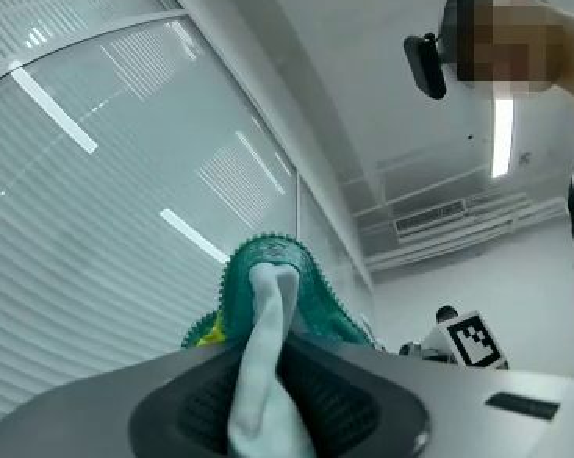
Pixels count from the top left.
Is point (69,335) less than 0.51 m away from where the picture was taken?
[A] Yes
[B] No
[A]
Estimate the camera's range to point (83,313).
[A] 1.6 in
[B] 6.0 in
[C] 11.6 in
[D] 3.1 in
[C]
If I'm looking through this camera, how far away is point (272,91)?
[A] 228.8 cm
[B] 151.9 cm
[B]
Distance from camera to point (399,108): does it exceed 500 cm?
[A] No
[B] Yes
[A]
